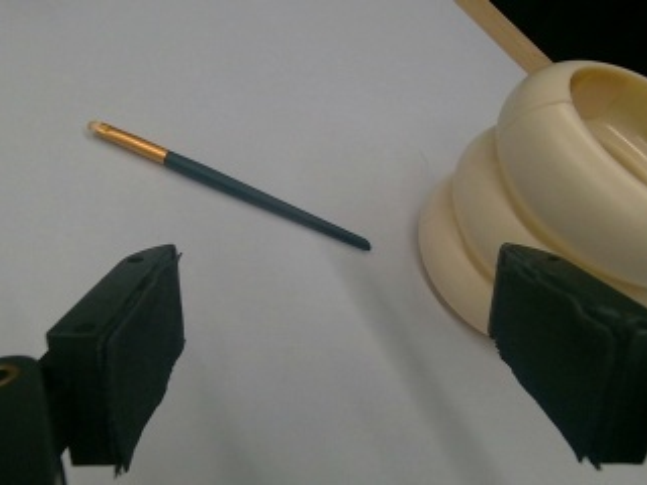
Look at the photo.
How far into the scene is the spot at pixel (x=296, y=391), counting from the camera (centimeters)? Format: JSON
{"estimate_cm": 17.4}

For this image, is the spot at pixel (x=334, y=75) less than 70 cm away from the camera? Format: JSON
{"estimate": true}

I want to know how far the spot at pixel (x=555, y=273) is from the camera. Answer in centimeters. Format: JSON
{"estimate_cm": 8.3}

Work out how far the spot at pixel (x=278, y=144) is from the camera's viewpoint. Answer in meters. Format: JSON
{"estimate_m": 0.243}

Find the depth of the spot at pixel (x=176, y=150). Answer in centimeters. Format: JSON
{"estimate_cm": 21.8}

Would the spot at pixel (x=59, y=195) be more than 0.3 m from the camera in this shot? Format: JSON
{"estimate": false}

